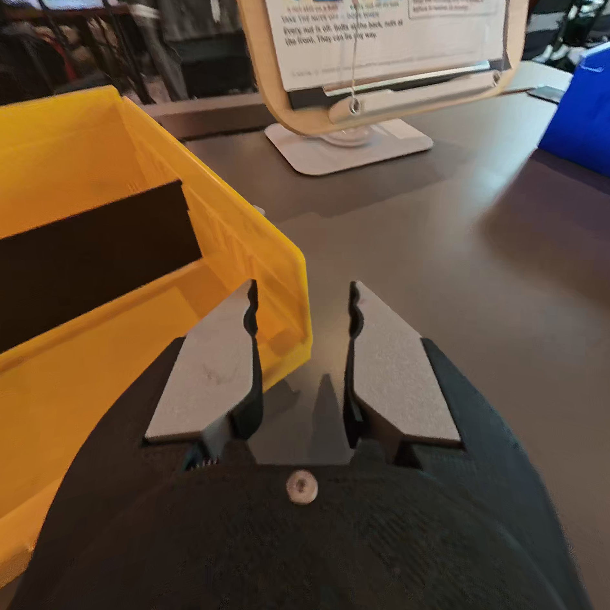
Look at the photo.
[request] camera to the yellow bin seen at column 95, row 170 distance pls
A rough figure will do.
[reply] 26 cm
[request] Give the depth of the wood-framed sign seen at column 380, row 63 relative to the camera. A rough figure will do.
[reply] 25 cm
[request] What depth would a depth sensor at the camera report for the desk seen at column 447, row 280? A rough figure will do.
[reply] 24 cm
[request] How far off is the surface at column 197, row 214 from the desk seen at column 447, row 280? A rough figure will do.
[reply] 22 cm
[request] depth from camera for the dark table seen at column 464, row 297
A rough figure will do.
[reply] 23 cm
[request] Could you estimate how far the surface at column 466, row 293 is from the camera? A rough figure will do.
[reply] 23 cm
